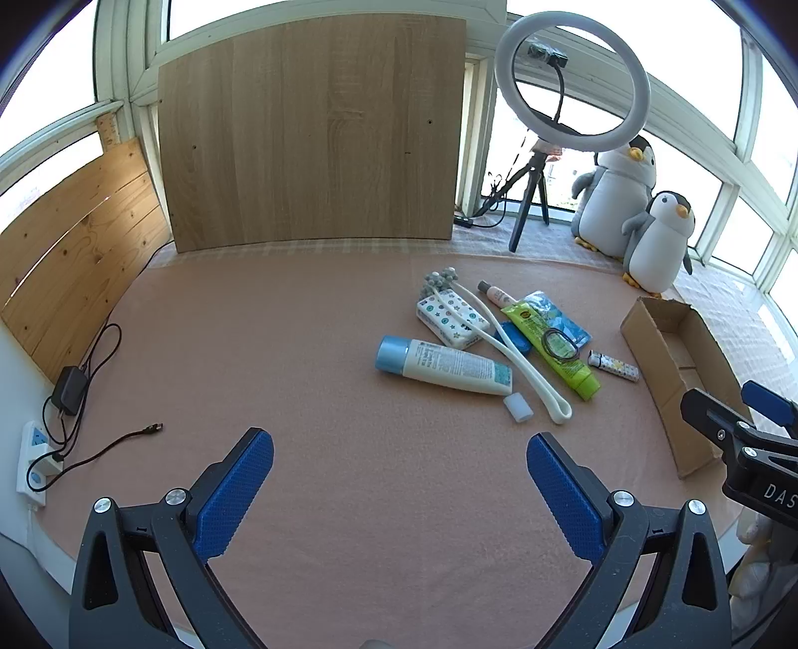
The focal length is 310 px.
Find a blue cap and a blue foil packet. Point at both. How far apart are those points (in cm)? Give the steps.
Blue cap: pixel (392, 352), depth ≈ 30.9 cm
Blue foil packet: pixel (538, 300), depth ≈ 41.0 cm
Difference in the image plane ≈ 21.9 cm
Depth difference = 41.0 − 30.9 = 10.1 cm
Straight-line distance = √(difference in the image plane² + depth difference²) = √(21.9² + 10.1²) = 24.1 cm
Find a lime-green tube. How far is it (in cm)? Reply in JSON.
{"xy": [577, 375], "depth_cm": 30.5}
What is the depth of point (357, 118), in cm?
38.4
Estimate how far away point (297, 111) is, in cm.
36.7
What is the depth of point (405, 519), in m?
0.227
